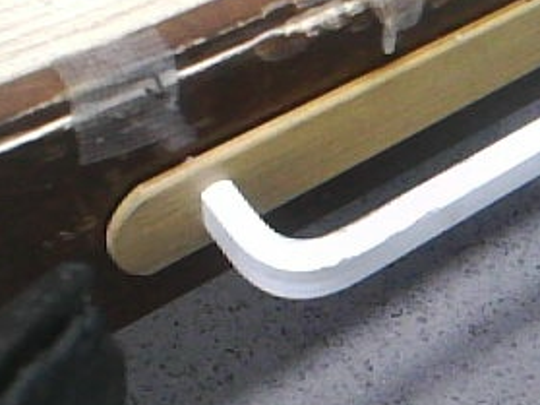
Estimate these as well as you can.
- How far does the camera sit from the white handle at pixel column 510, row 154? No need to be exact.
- Somewhere near 0.20 m.
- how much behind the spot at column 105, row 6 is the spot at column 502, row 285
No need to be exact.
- It's 0.07 m farther away.
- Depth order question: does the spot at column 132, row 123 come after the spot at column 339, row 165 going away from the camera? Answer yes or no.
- No.
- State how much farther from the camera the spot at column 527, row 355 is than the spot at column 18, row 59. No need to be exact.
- 0.06 m more distance.
